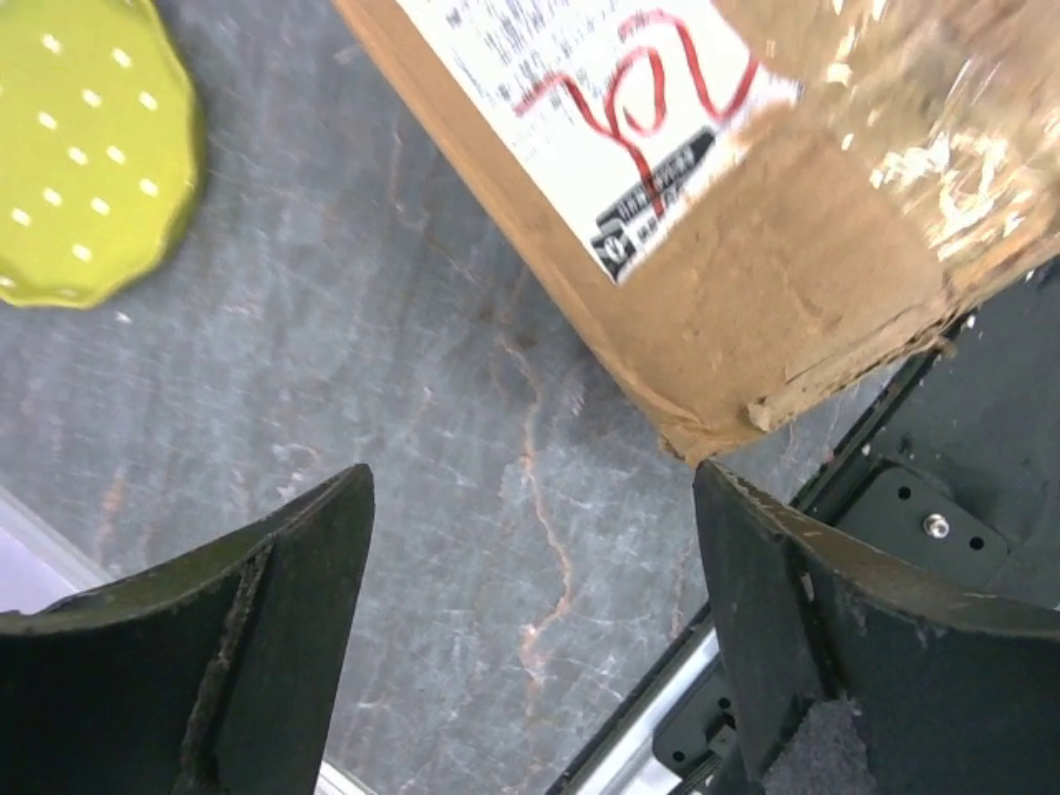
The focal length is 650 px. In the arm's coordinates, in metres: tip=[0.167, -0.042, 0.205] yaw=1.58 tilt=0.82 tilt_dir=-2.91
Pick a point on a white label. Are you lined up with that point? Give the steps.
White label: at (620, 100)
Spot straight below the gripper: (622, 404)
Gap right in the picture ≈ 0.019 m
Gap up in the picture ≈ 0.084 m
Picture right, in the arm's axes = (cos(yaw), sin(yaw)) = (cos(1.58), sin(1.58)) = (-0.009, 1.000)
Picture up, in the arm's axes = (-sin(yaw), cos(yaw)) = (-1.000, -0.009)
Move = gap right × picture right + gap up × picture up = 0.019 × (-0.009, 1.000) + 0.084 × (-1.000, -0.009) = (-0.084, 0.018) m
Goal = tip + move = (0.167, -0.042) + (-0.084, 0.018) = (0.083, -0.024) m
Length of the move = √((-0.084)² + 0.018²) = 0.086 m
Lined up (within 0.02 m)? 0.086 ≥ 0.02, so no
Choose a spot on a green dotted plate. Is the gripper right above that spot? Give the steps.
Green dotted plate: at (101, 120)
Spot straight below the gripper: (622, 404)
Gap right in the picture ≈ -0.301 m
Gap up in the picture ≈ 0.162 m
Picture right, in the arm's axes = (cos(yaw), sin(yaw)) = (cos(1.58), sin(1.58)) = (-0.009, 1.000)
Picture up, in the arm's axes = (-sin(yaw), cos(yaw)) = (-1.000, -0.009)
Move = gap right × picture right + gap up × picture up = -0.301 × (-0.009, 1.000) + 0.162 × (-1.000, -0.009) = (-0.159, -0.302) m
Goal = tip + move = (0.167, -0.042) + (-0.159, -0.302) = (0.008, -0.344) m
Length of the move = √((-0.159)² + (-0.302)²) = 0.341 m
Lined up (within 0.02 m)? 0.341 ≥ 0.02, so no
